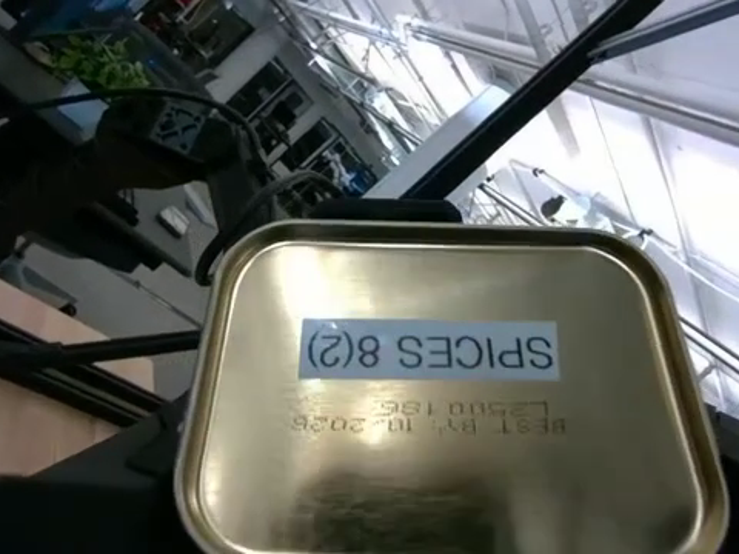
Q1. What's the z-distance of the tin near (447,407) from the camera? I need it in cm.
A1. 6.4 centimeters, roughly.

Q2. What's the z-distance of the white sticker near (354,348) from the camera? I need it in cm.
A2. 6.8 centimeters, roughly.

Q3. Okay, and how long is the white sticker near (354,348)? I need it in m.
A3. Best guess, 0.035 meters.

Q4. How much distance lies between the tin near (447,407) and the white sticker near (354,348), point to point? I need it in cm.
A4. They're about 1.4 centimeters apart.

